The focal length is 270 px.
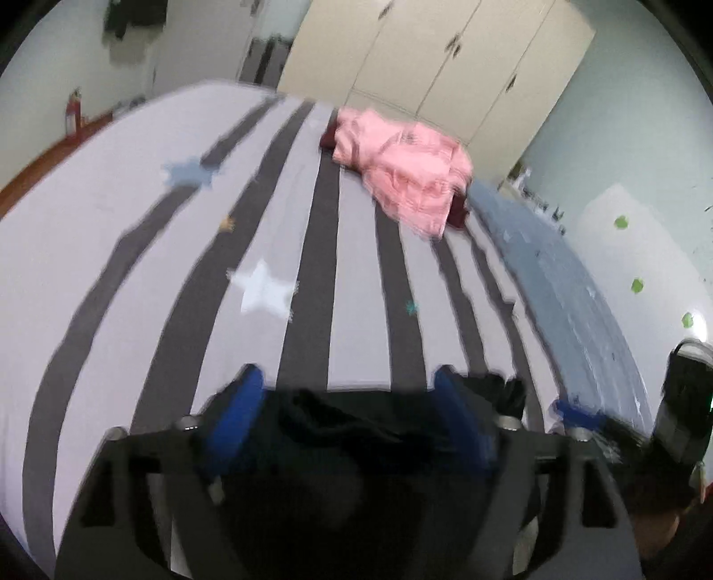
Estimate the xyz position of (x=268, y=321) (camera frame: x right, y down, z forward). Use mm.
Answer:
(-69, 23, 231)

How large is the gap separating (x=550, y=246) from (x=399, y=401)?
3.295ft

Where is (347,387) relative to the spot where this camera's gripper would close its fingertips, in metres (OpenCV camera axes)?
(-0.001, 0.042, 0.090)

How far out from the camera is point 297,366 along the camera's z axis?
216 millimetres

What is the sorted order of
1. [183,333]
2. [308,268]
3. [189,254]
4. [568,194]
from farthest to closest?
[568,194] > [308,268] > [189,254] > [183,333]

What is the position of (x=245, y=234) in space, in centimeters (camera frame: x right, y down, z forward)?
(-11.3, -6.5, 28.4)

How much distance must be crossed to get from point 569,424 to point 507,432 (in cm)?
18.8

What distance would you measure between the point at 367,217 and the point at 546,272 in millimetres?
580

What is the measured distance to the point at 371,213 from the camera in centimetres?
41.6

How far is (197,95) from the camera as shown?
540mm

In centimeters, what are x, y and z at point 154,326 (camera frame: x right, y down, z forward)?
(-15.7, 2.6, 18.3)

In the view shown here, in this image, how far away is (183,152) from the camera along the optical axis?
34.6 cm

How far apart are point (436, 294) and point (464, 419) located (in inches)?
11.19

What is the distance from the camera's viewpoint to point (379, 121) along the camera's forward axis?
0.515 meters

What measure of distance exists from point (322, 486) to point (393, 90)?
161.0 centimetres

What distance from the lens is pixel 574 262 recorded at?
949 millimetres

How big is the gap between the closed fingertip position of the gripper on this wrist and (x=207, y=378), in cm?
11.8

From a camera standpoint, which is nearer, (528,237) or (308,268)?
(308,268)

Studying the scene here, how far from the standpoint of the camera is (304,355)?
8.84 inches

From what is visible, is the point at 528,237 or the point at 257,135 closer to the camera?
the point at 257,135

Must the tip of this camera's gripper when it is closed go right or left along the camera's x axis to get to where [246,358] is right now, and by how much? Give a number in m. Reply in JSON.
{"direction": "left", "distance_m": 0.080}

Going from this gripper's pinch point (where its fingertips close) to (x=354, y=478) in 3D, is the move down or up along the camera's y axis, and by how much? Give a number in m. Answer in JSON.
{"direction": "down", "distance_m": 0.082}

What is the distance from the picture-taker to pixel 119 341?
161mm

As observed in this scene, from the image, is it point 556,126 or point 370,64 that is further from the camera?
point 556,126

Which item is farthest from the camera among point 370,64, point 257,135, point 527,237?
point 370,64

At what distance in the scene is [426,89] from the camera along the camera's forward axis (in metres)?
1.157

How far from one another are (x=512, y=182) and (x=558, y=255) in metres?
0.904
